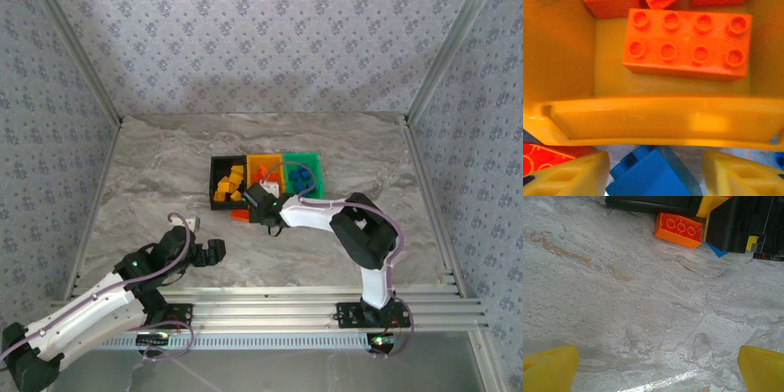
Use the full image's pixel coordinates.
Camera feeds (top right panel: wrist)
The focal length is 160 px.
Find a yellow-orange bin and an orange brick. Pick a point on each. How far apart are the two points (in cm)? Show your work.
Yellow-orange bin: at (661, 120), depth ≈ 5.8 cm
Orange brick: at (686, 45), depth ≈ 8.2 cm
Difference across the image ≈ 3.8 cm
Depth difference = 8.2 - 5.8 = 2.4 cm
Total distance = √(difference across the image² + depth difference²) = √(3.8² + 2.4²) = 4.5 cm
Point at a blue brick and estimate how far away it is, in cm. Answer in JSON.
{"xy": [645, 181], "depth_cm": 7.1}
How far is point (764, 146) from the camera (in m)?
0.061
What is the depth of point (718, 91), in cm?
9.6
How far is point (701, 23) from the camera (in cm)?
8.2
